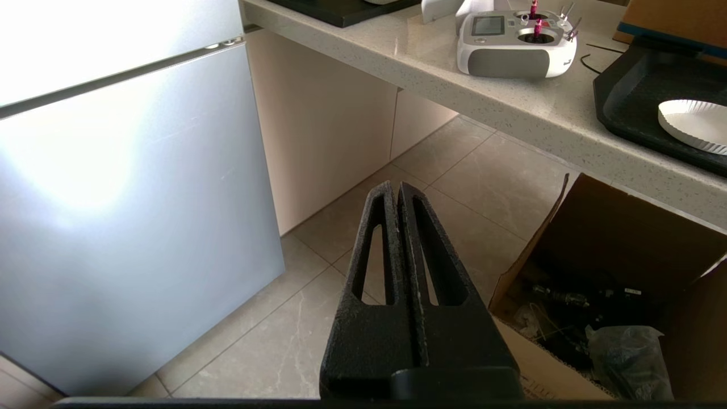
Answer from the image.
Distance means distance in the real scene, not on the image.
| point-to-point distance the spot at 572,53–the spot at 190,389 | 1.14 m |
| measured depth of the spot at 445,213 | 1.53 m |
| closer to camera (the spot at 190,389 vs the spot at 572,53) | The spot at 572,53 |
